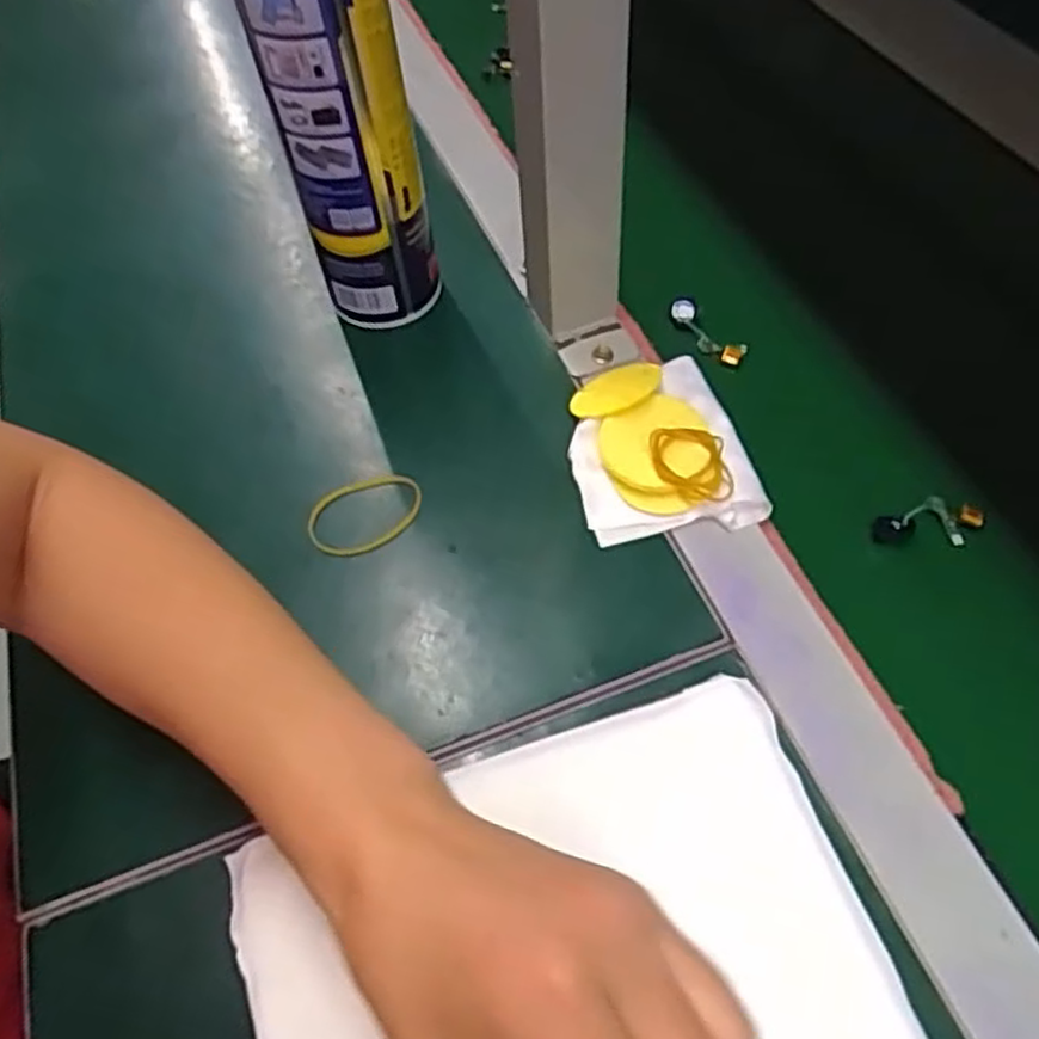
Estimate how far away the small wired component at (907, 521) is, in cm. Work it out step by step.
Endpoints: (873, 519), (985, 523)
Physical size ≈ 5.4 cm
Apparent size = √((985 − 873)² + (523 − 519)²) = 112 px
Focal length ≈ 880 px
Distance = focal length × physical size ÷ apparent size = 880 × 5.4 ÷ 112 = 42.4 cm
